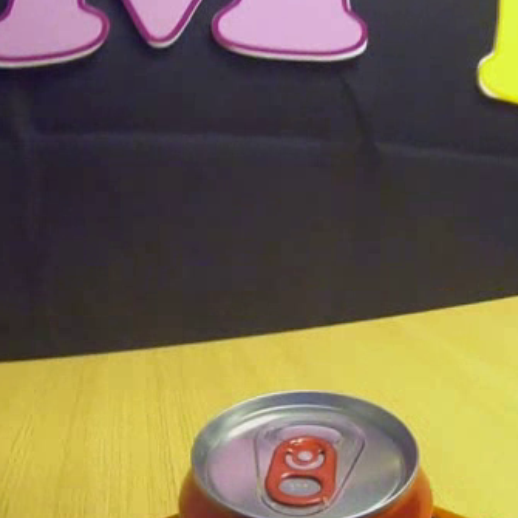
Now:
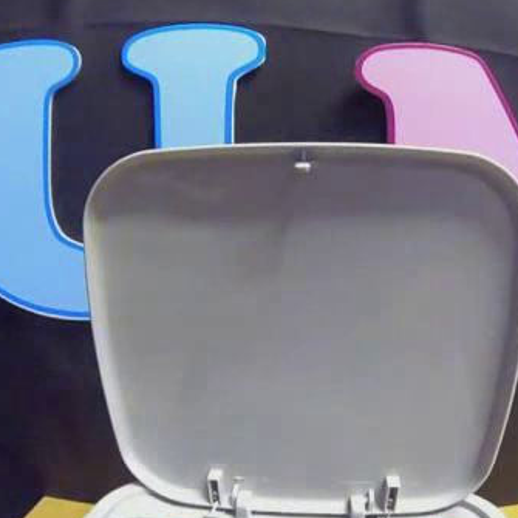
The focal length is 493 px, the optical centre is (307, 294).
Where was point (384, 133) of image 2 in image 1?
out of view
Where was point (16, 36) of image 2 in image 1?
out of view
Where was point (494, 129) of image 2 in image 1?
out of view
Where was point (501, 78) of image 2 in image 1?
out of view
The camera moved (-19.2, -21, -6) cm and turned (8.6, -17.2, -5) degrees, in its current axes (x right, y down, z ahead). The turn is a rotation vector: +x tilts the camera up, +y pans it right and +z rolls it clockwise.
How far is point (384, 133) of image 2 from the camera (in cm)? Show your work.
Match in image 1: out of view, so can't triangulate
Depth by eye ≈ 43.3 cm
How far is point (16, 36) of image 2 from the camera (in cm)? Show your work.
Match in image 1: out of view, so can't triangulate
Depth by eye ≈ 36.2 cm
